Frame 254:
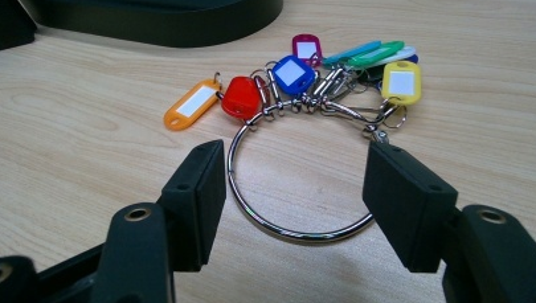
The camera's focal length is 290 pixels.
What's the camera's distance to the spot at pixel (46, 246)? 13.5 cm from the camera.
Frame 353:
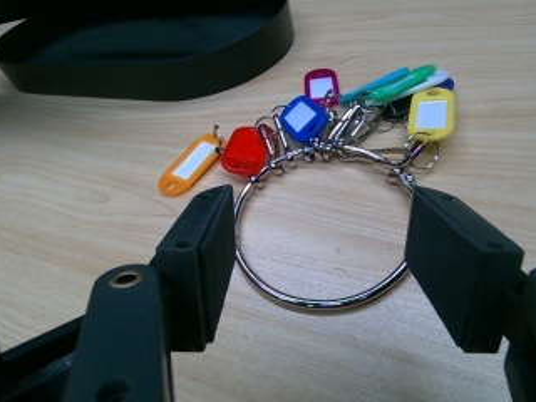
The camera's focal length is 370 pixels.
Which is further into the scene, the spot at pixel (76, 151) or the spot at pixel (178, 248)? The spot at pixel (76, 151) is further.
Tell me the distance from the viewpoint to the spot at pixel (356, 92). About 21.0 cm.
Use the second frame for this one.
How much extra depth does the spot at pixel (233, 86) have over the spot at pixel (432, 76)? by 6.3 cm
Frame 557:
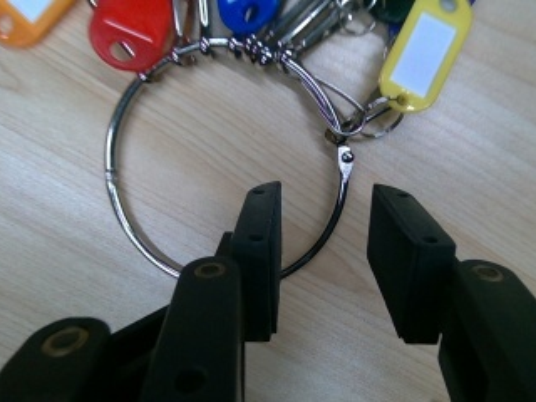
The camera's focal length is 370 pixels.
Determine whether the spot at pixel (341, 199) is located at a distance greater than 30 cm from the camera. no
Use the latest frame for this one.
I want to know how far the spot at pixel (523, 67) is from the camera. Its depth is about 13.7 cm.
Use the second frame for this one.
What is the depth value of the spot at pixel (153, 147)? Depth: 23.5 cm.
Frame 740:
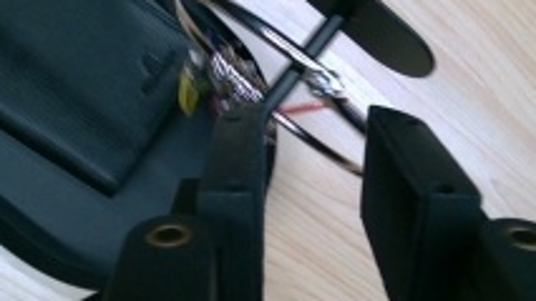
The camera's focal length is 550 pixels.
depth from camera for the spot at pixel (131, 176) Around 29.7 cm.
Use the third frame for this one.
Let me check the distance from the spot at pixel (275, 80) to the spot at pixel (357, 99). Around 3.2 cm.
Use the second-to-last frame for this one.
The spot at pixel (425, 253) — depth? Roughly 7.1 cm from the viewpoint.
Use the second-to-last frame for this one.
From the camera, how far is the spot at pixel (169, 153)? Approximately 13.5 cm.
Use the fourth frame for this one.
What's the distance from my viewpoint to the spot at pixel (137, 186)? Roughly 29.8 cm from the viewpoint.
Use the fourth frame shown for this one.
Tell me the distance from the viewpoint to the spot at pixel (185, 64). Maybe 29.6 cm.
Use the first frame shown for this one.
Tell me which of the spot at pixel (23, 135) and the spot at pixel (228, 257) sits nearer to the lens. I'd say the spot at pixel (228, 257).
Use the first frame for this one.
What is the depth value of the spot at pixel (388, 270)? Estimated at 11.6 cm.
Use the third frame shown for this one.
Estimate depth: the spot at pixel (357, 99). Its depth is about 13.5 cm.
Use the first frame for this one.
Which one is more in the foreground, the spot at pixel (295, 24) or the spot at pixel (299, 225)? Should be the spot at pixel (299, 225).
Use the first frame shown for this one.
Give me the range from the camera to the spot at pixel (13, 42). Somewhere near 26.8 cm.
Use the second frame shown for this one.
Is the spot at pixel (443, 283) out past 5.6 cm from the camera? yes
